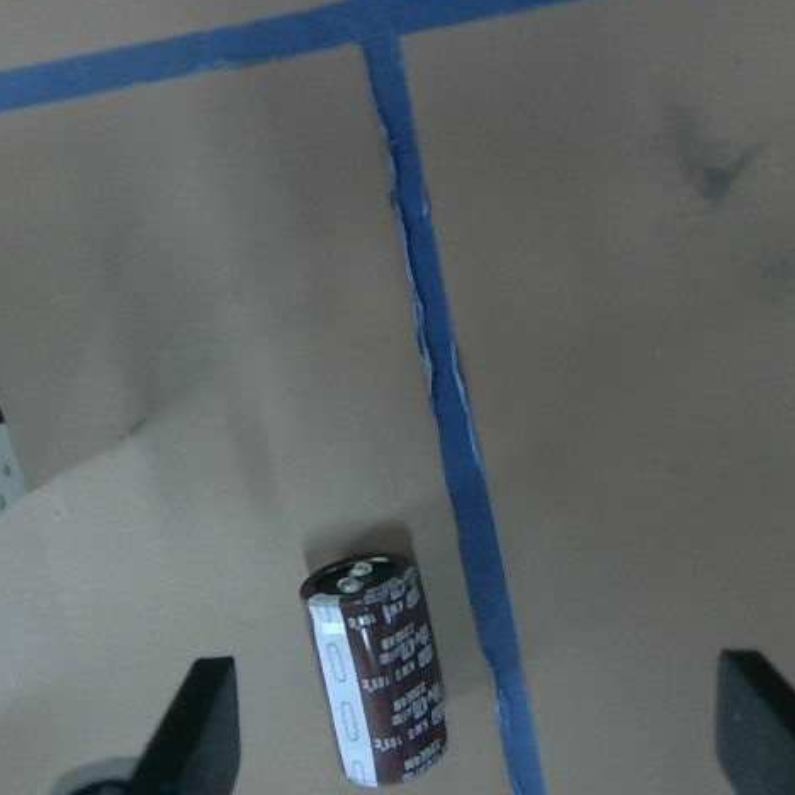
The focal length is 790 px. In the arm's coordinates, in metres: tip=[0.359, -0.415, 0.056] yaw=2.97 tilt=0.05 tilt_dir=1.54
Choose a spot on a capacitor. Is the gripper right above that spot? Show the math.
Capacitor: pixel (364, 600)
Going straight down, the gripper lands at: (452, 566)
Gap right in the picture: about -0.022 m
Gap up in the picture: about 0.003 m
Picture right, in the arm's axes = (cos(yaw), sin(yaw)) = (cos(2.97), sin(2.97)) = (-0.985, 0.171)
Picture up, in the arm's axes = (-sin(yaw), cos(yaw)) = (-0.171, -0.985)
Move = gap right * picture right + gap up * picture up = -0.022 * (-0.985, 0.171) + 0.003 * (-0.171, -0.985) = (0.021, -0.007) m
New position = tip + move = (0.359, -0.415) + (0.021, -0.007) = (0.380, -0.422) m
Distance to move = sqrt(0.021^2 + (-0.007)^2) = 0.022 m
Lined up (within 0.02 m)? 0.022 >= 0.02, so no
